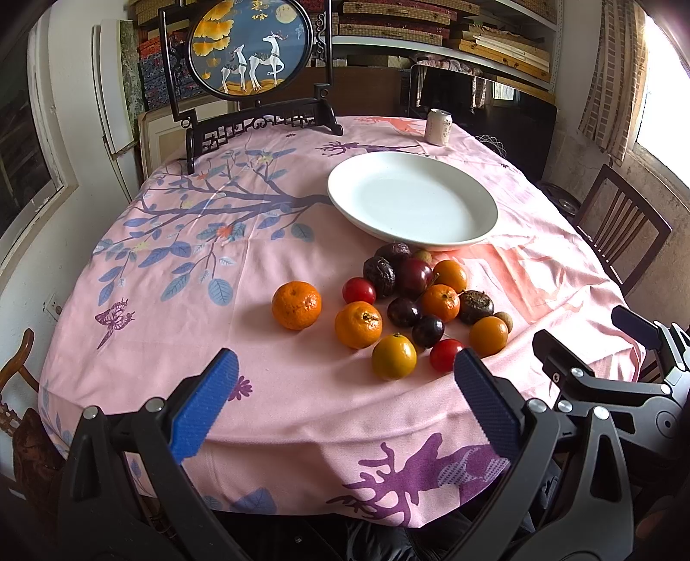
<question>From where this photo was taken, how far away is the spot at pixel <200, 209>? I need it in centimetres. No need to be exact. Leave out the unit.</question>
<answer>38</answer>
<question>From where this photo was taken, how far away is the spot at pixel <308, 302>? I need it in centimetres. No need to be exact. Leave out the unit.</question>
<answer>23</answer>
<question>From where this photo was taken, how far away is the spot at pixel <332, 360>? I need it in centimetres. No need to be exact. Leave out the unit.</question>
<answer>22</answer>
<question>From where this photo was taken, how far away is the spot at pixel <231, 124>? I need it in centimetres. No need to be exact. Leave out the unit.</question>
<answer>52</answer>
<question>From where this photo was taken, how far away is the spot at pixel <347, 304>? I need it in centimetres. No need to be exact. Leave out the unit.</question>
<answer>25</answer>
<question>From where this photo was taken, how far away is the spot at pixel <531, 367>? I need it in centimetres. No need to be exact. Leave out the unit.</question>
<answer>20</answer>
